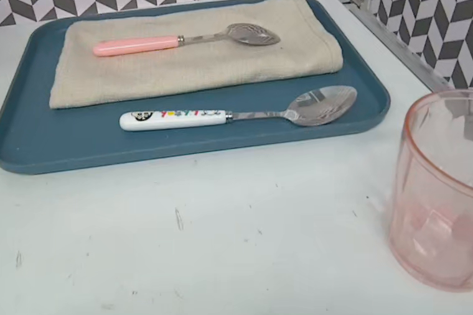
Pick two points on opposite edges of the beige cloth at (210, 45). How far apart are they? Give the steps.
Actual span ≈ 25.1 cm
Endpoints: (57, 66), (326, 31)
Apparent span = √((326 - 57)² + (66 - 31)²) = 271 px
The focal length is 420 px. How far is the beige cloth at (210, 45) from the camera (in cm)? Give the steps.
Distance = focal length × actual span / apparent span = 420 × 25.1 / 271 = 38.9 cm
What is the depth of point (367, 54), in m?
0.39
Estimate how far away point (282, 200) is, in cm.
26.9
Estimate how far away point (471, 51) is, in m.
0.41
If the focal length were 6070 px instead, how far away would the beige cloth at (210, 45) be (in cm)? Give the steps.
Distance = focal length × actual span / apparent span = 6070 × 25.1 / 271 = 562.2 cm
